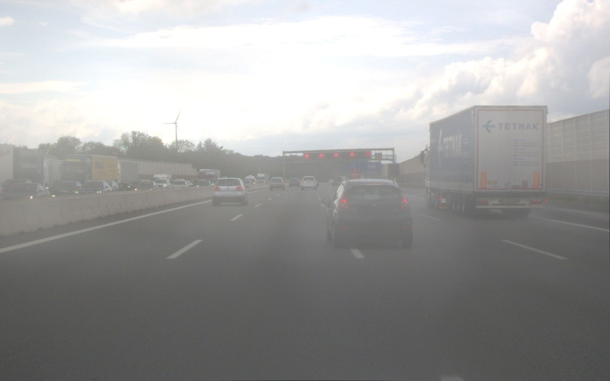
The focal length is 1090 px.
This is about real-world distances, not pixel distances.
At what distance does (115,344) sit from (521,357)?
359cm

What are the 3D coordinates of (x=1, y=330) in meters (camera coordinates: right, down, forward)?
(-2.99, 1.42, 10.80)

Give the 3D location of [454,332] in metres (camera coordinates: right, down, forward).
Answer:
(1.48, 1.42, 10.62)

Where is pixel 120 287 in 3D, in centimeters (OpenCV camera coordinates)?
(-249, 137, 1482)

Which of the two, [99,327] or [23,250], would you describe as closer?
[99,327]

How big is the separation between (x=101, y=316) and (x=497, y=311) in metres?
4.42

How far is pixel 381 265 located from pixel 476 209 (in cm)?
2258

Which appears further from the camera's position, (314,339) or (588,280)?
(588,280)

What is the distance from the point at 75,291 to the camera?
47.9 feet

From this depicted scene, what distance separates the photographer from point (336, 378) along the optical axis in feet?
26.6

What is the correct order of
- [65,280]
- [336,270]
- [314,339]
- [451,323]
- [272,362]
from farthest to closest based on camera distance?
[336,270]
[65,280]
[451,323]
[314,339]
[272,362]

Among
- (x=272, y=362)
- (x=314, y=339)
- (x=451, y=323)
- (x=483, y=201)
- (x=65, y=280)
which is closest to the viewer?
(x=272, y=362)

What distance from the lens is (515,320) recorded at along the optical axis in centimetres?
1155

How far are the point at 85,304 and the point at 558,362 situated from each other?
240 inches

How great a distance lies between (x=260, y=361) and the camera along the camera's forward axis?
8.90 m

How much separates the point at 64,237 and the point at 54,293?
12.6 m

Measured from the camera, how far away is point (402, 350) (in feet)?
31.1

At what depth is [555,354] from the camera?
933cm

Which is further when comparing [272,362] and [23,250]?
[23,250]

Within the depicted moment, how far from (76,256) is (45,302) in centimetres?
749

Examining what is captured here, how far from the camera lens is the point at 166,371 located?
8472 mm

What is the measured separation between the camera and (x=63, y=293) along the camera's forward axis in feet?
46.2

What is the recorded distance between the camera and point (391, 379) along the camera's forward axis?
809 cm
